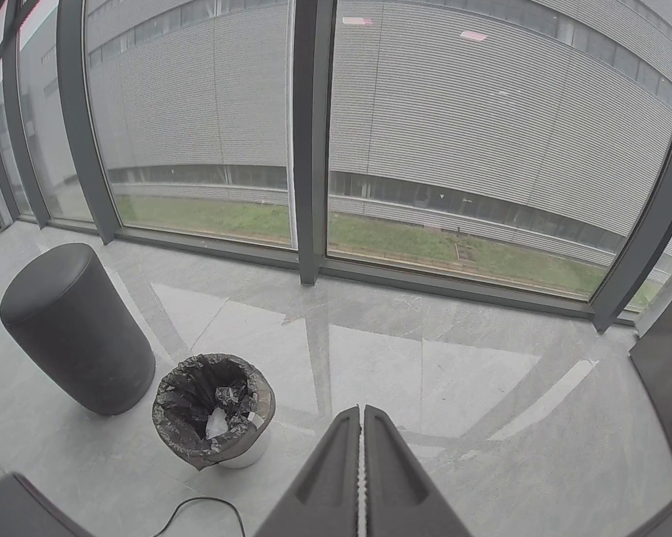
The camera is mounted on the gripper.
Estimate how far from the lens the surface at [139, 279] is.
(A) 1.080 m
(B) 2.031 m
-> A
Of the surface at [372, 344] and the surface at [261, 168], which one is farther from the camera?
(A) the surface at [261, 168]
(B) the surface at [372, 344]
-> A
Guess how far the surface at [567, 288] is from the lens.
(A) 0.915 m
(B) 0.522 m
-> A
Tell me the distance from the viewpoint to the surface at [555, 259].
(A) 0.159 m
(B) 0.490 m
(C) 0.279 m
(D) 0.860 m
-> D
Along the viewing direction, how far away is the surface at [286, 188]?
(A) 0.508 m
(B) 1.015 m
-> B
